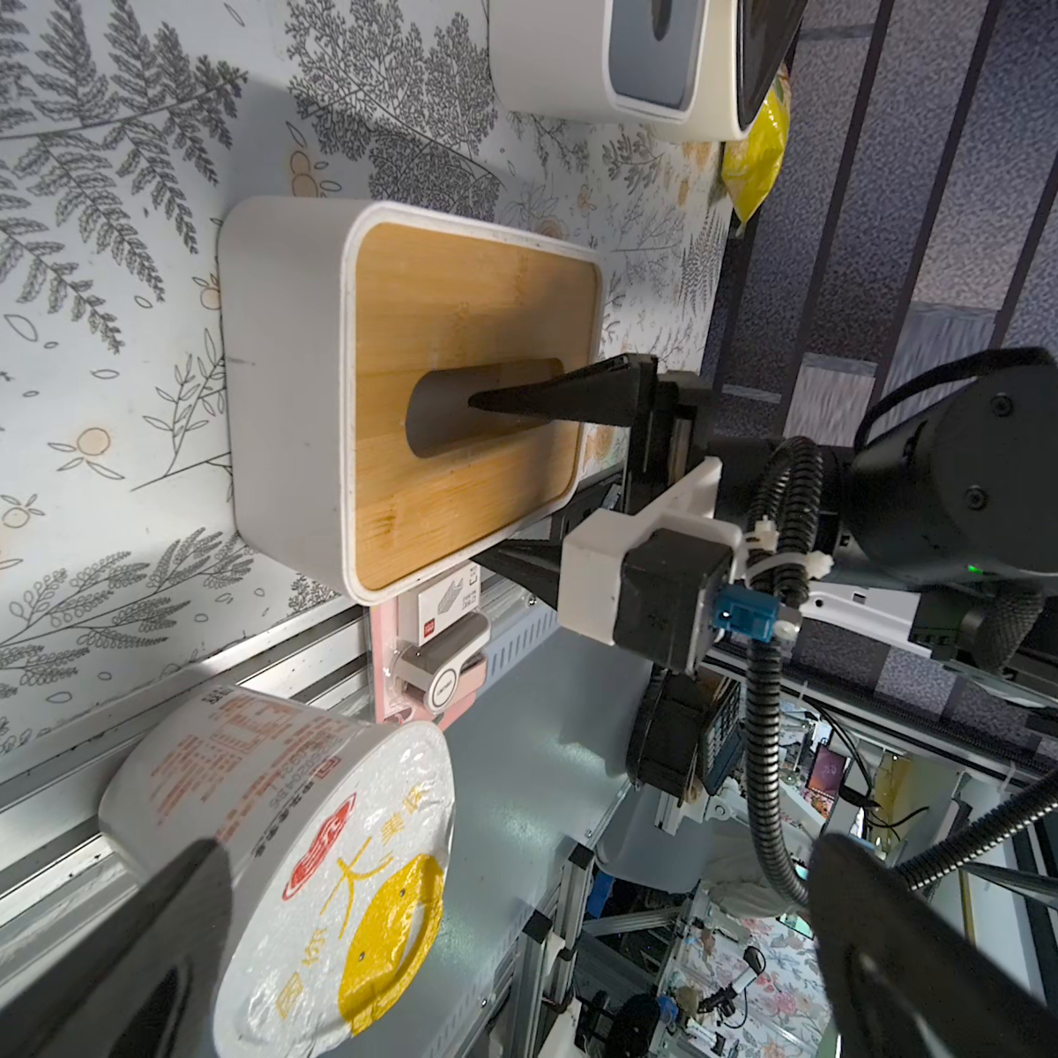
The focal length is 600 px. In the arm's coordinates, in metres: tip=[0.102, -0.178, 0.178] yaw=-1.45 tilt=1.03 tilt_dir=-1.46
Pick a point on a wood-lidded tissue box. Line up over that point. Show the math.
Wood-lidded tissue box: at (382, 302)
Spot straight below the gripper: (20, 573)
Offset right in the image ≈ 0.089 m
Offset up in the image ≈ 0.062 m
Image right, in the arm's axes = (cos(yaw), sin(yaw)) = (cos(-1.45), sin(-1.45)) = (0.121, -0.993)
Image up, in the arm's axes = (-sin(yaw), cos(yaw)) = (0.993, 0.121)
Move = offset right × image right + offset up × image up = 0.089 × (0.121, -0.993) + 0.062 × (0.993, 0.121) = (0.072, -0.081) m
New position = tip + move = (0.102, -0.178) + (0.072, -0.081) = (0.174, -0.259) m
Length of the move = √(0.072² + (-0.081)²) = 0.108 m
Lined up already (within 0.02 m)? 0.108 ≥ 0.02, so no
